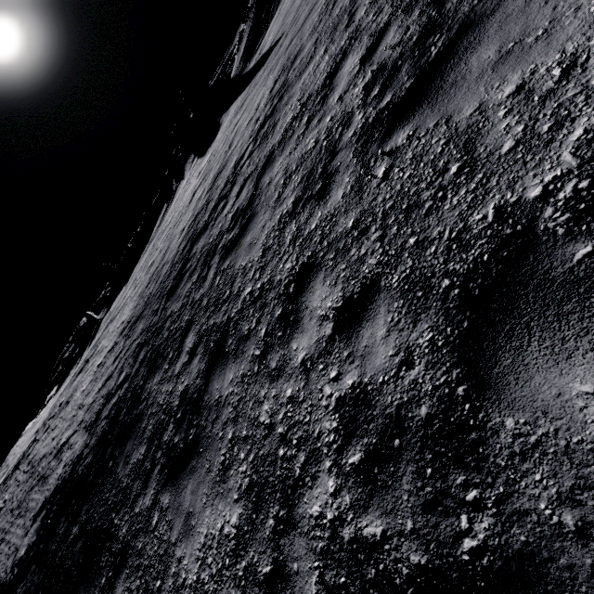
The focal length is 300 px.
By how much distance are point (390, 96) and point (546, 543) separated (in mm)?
4065

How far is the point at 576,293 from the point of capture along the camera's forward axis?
1.49 m

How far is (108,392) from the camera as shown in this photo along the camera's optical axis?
445 inches

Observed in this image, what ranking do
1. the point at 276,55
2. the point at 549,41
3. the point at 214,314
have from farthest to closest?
the point at 276,55 > the point at 214,314 > the point at 549,41

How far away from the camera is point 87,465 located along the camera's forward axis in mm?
9297

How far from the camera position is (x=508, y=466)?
1.47 metres

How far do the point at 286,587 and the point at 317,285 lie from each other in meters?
2.59

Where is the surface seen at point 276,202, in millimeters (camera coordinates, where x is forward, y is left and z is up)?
(5184, 364, 1644)

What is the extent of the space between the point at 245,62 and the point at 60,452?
3124 centimetres

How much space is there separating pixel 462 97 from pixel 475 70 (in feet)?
0.86

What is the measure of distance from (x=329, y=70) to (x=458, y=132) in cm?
428

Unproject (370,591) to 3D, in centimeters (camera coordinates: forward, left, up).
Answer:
(178, -44, -177)

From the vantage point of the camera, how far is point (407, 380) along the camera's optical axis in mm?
2061

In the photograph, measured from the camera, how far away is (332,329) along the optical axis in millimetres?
2854

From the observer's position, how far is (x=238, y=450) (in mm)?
3457

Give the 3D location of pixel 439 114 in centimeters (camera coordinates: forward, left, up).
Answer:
(270, -129, 166)

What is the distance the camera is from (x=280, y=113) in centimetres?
716

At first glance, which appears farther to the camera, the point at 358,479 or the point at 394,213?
the point at 394,213

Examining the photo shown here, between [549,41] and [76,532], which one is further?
[76,532]

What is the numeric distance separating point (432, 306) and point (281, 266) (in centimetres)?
238

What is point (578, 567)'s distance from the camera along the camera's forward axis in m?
1.19

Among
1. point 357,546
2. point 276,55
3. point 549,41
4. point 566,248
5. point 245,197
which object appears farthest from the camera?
point 276,55

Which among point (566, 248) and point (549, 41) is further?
point (549, 41)
